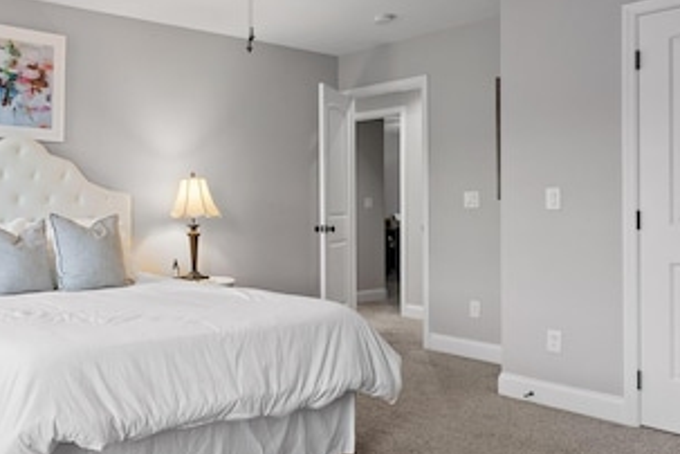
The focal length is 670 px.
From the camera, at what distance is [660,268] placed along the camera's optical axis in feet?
12.4

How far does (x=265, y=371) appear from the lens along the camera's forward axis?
99.1 inches

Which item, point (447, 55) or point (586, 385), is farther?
point (447, 55)

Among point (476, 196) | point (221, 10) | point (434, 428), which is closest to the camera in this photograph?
point (434, 428)

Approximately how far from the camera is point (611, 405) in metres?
3.95

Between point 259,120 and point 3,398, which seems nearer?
point 3,398

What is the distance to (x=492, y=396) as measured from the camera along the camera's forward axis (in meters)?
4.29

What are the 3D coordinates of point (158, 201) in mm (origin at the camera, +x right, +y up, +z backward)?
(-1323, 187, -4725)

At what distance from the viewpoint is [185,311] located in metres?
2.74

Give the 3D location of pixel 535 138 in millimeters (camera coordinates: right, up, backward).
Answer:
(1072, 515, -4204)

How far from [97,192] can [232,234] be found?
132 centimetres

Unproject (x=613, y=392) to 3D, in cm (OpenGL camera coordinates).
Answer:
(138, -86, -396)

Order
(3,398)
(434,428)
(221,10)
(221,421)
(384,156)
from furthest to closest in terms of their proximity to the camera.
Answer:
(384,156) > (221,10) > (434,428) > (221,421) > (3,398)

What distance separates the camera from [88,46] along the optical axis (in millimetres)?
4281

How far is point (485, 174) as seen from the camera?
5323mm

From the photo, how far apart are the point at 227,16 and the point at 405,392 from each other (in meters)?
2.76

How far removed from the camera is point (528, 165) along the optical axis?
4.23 m

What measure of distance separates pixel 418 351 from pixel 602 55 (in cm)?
259

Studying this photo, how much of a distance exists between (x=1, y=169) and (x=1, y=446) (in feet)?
7.80

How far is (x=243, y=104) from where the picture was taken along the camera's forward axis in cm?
531

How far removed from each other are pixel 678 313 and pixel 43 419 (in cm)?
313

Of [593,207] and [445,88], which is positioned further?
[445,88]

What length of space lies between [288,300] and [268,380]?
0.65 metres
